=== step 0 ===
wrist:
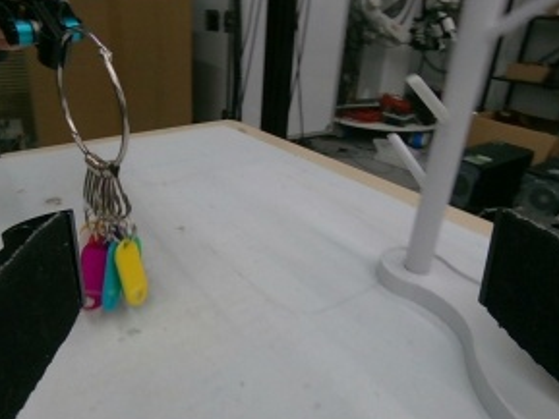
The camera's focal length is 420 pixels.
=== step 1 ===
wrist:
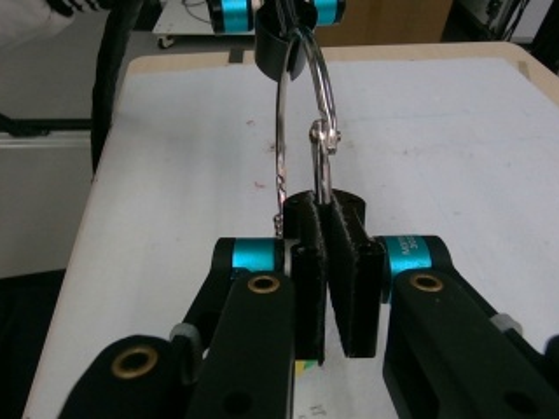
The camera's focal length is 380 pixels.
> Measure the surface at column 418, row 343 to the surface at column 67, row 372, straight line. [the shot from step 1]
That's roughly 0.23 meters.
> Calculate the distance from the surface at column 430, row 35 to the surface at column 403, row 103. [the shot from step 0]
About 0.46 meters, straight-line.
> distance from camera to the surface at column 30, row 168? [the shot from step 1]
1.29 meters from the camera.
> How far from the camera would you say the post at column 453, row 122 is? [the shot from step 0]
It's 0.29 meters away.
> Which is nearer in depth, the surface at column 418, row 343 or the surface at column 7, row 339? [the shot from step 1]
The surface at column 418, row 343, it seems.
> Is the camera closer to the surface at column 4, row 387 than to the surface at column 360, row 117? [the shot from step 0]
Yes.
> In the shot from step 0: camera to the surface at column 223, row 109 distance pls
2.44 meters from the camera.
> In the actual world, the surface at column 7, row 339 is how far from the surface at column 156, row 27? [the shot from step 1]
Straight line: 1.88 meters.
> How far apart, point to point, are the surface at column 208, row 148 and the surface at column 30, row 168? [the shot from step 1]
I'd say 1.21 meters.
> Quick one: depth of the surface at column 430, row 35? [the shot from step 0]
It's about 2.88 meters away.
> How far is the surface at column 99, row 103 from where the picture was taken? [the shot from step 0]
About 1.87 meters from the camera.
